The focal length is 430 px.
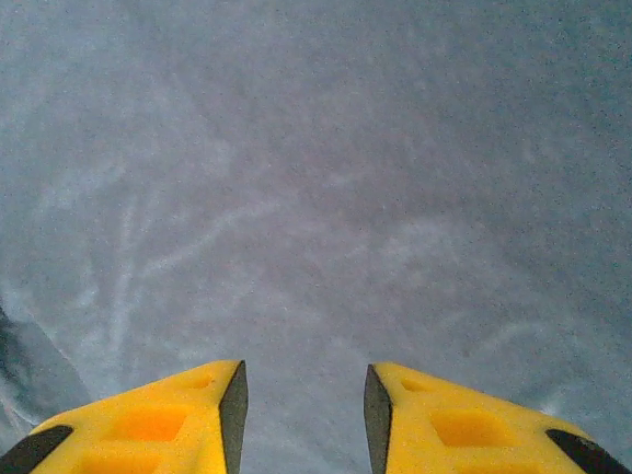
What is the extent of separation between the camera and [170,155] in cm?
19.5

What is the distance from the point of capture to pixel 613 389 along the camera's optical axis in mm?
143

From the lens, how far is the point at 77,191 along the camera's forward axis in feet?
0.76

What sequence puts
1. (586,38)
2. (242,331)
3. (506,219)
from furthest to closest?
(242,331) → (506,219) → (586,38)

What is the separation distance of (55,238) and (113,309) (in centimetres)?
5.8

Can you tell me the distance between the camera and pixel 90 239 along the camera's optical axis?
24.0 cm

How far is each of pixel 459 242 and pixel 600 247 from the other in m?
0.04

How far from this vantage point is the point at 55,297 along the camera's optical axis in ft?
0.90

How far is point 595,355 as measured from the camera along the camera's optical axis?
0.466ft

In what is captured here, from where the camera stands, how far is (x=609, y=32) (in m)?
0.12

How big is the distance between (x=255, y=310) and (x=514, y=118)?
5.17 inches

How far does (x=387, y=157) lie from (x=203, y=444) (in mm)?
116

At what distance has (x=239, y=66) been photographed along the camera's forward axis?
167 mm

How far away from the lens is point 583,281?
137mm

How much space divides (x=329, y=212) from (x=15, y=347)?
29.4 cm

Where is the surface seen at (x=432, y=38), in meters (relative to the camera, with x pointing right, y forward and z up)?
(0.036, 0.134, 0.062)

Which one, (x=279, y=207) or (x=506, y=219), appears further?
(x=279, y=207)

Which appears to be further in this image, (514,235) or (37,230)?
(37,230)

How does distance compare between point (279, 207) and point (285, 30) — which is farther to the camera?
point (279, 207)

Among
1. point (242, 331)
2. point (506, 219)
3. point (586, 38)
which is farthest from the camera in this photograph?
point (242, 331)

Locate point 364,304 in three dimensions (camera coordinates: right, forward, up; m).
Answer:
(0.019, 0.174, -0.027)

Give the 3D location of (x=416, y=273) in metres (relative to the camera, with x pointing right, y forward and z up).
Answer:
(0.037, 0.160, -0.013)

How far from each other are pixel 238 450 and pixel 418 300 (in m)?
0.09
